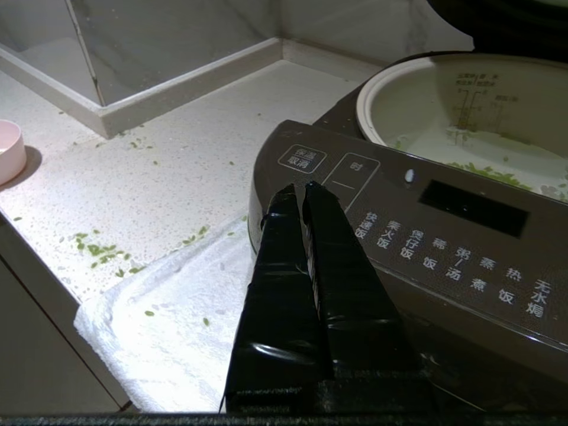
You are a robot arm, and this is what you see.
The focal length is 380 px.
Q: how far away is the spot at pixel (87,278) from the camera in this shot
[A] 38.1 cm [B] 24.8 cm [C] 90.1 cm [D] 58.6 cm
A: [A] 38.1 cm
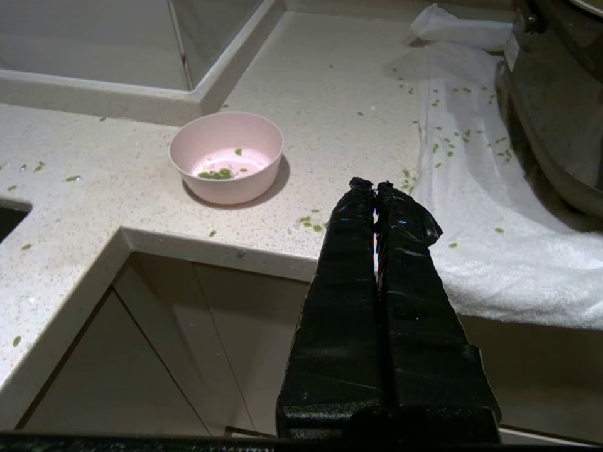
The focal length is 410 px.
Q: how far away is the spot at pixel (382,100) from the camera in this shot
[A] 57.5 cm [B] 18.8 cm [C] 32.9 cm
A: [A] 57.5 cm
